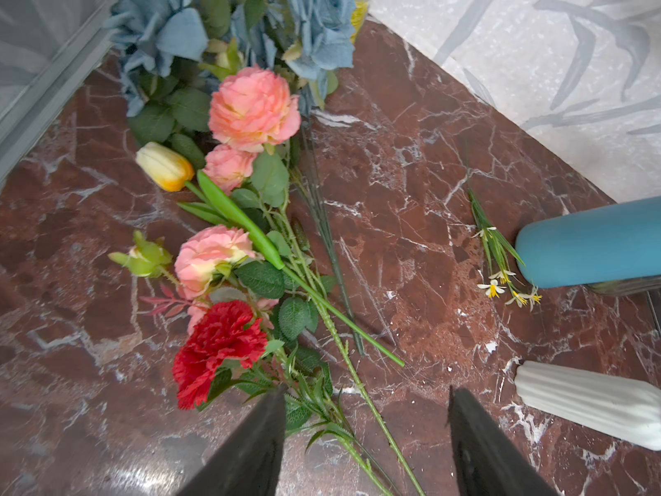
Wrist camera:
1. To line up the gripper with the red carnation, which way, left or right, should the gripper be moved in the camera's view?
Left
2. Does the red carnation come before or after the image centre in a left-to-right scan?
Before
